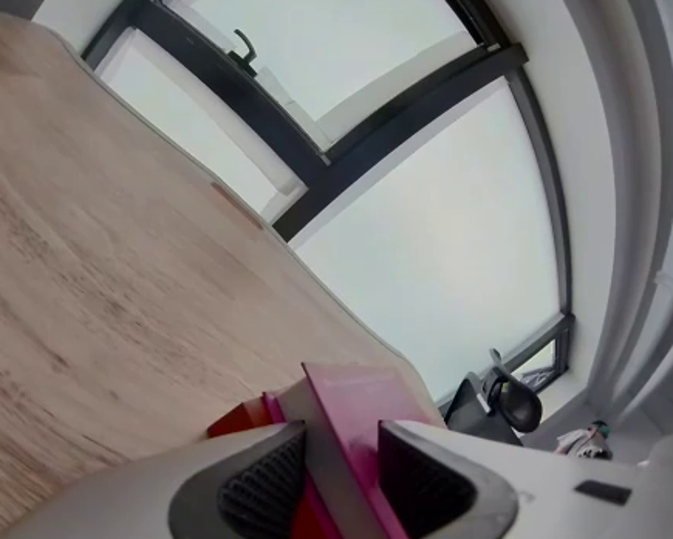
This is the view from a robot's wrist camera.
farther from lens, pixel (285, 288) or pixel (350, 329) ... pixel (350, 329)
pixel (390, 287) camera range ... 97.5 centimeters
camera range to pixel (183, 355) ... 12.4 centimeters
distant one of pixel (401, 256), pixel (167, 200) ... pixel (401, 256)
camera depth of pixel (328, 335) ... 32.8 centimeters
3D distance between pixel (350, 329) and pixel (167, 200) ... 35.2 centimeters
